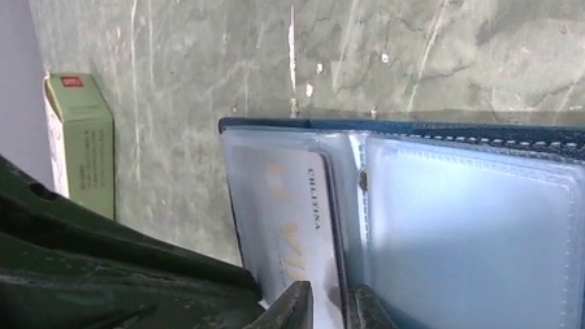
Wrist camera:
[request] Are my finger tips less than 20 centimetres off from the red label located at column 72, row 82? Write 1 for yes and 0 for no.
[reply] 0
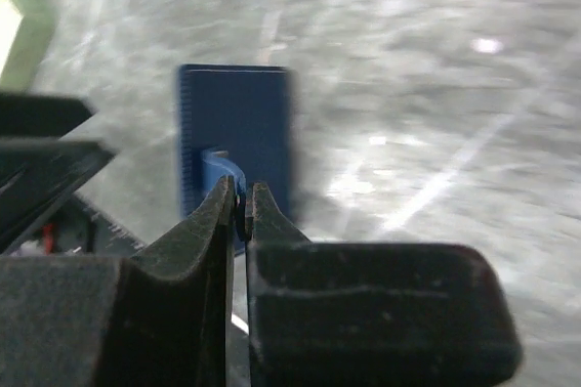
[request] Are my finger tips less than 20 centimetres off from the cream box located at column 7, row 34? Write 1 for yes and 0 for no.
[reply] 0
